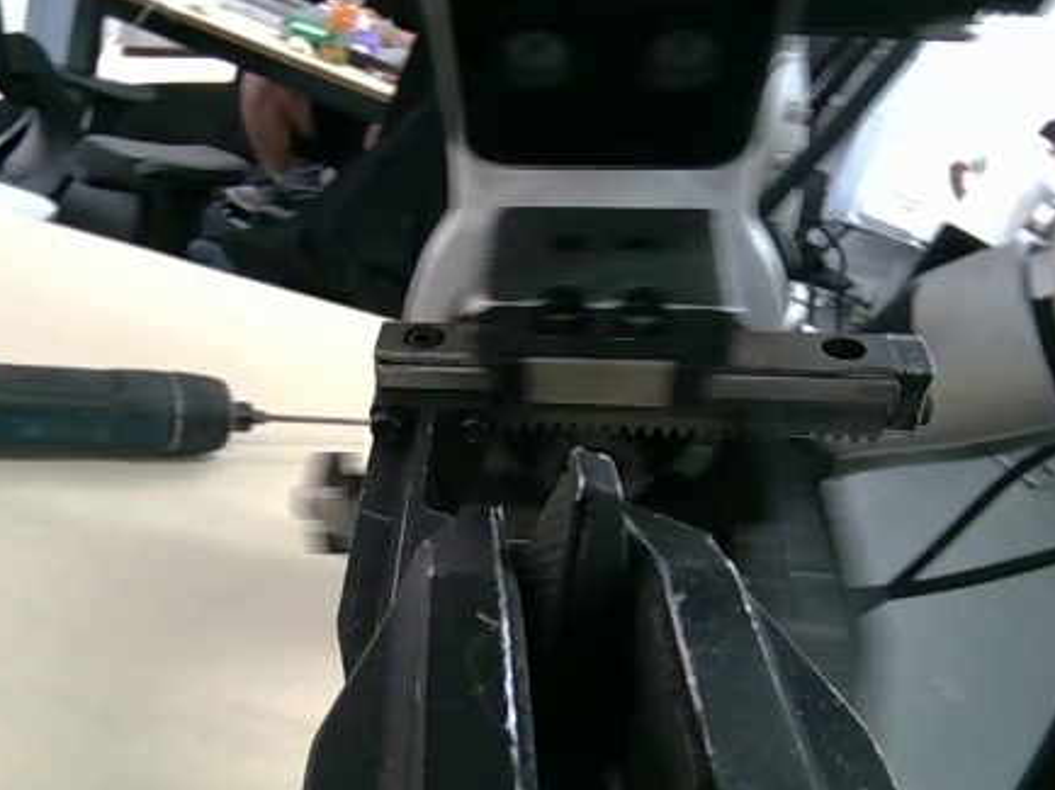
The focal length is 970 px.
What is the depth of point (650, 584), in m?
0.076
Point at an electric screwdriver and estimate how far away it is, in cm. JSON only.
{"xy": [20, 407], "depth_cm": 39.1}
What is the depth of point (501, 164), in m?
0.147
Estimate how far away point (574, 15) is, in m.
0.122
